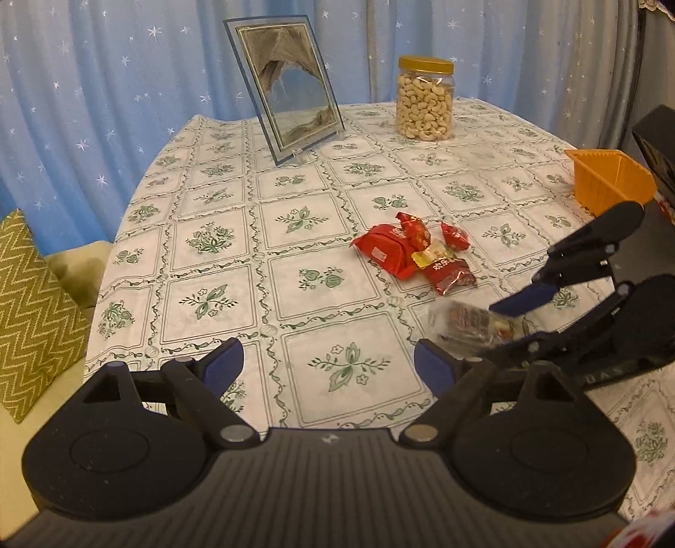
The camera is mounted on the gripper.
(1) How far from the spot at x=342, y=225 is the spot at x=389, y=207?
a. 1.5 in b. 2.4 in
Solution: b
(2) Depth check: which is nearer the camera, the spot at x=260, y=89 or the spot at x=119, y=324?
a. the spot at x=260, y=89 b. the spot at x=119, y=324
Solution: b
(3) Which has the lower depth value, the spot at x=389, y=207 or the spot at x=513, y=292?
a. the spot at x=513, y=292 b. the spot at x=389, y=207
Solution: a
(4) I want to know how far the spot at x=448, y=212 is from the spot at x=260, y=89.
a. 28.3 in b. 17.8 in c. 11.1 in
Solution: c
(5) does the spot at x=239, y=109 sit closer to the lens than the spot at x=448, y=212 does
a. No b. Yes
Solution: a
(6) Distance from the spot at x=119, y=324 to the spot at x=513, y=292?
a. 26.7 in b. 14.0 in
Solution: b
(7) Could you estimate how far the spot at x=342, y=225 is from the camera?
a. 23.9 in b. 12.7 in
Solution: b
